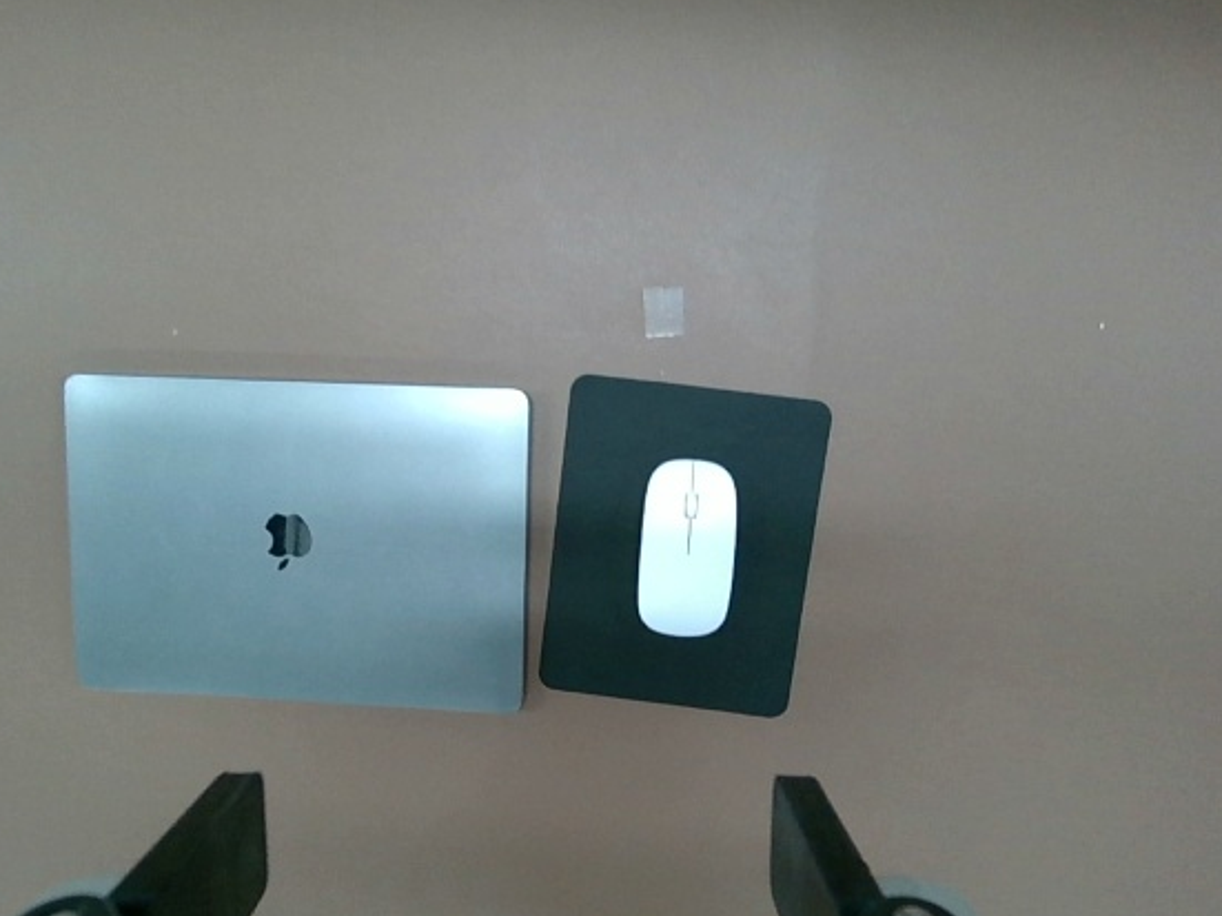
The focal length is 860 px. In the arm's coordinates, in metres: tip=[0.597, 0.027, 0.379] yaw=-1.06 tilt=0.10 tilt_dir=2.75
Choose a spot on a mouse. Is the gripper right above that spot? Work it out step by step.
Mouse: pixel (688, 506)
Where the gripper would land: (605, 478)
Gap right in the picture: about 0.053 m
Gap up in the picture: about -0.018 m
Picture right, in the arm's axes = (cos(yaw), sin(yaw)) = (cos(-1.06), sin(-1.06)) = (0.489, -0.872)
Picture up, in the arm's axes = (-sin(yaw), cos(yaw)) = (0.872, 0.489)
Move = gap right * picture right + gap up * picture up = 0.053 * (0.489, -0.872) + (-0.018) * (0.872, 0.489) = (0.010, -0.055) m
Target = tip + move = (0.597, 0.027) + (0.010, -0.055) = (0.607, -0.028) m
Length of the move = sqrt(0.010^2 + (-0.055)^2) = 0.056 m
Lined up (within 0.02 m)? 0.056 >= 0.02, so no
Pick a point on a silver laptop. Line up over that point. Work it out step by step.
Silver laptop: pixel (284, 540)
Where the gripper would land: (605, 478)
Gap right in the picture: about -0.205 m
Gap up in the picture: about -0.036 m
Picture right, in the arm's axes = (cos(yaw), sin(yaw)) = (cos(-1.06), sin(-1.06)) = (0.489, -0.872)
Picture up, in the arm's axes = (-sin(yaw), cos(yaw)) = (0.872, 0.489)
Move = gap right * picture right + gap up * picture up = -0.205 * (0.489, -0.872) + (-0.036) * (0.872, 0.489) = (-0.132, 0.161) m
Target = tip + move = (0.597, 0.027) + (-0.132, 0.161) = (0.465, 0.188) m
Length of the move = sqrt((-0.132)^2 + 0.161^2) = 0.208 m
Lined up to begin with (within 0.02 m)? 0.208 >= 0.02, so no
